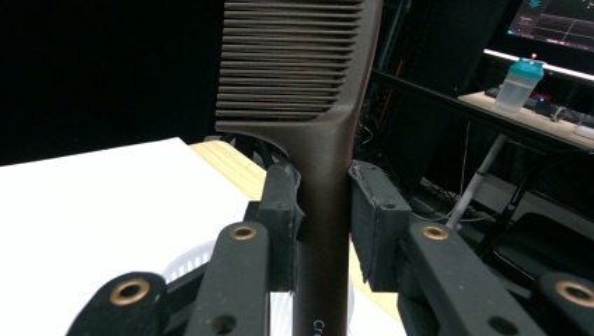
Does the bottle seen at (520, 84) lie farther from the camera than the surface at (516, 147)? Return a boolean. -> false
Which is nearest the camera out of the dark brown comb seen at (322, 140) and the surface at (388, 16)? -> the dark brown comb seen at (322, 140)
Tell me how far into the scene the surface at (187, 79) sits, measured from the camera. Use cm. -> around 76.2 cm
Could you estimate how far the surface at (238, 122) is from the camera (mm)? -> around 98 mm
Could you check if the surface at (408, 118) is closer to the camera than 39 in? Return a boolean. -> false
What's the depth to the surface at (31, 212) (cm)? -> around 33.9 cm
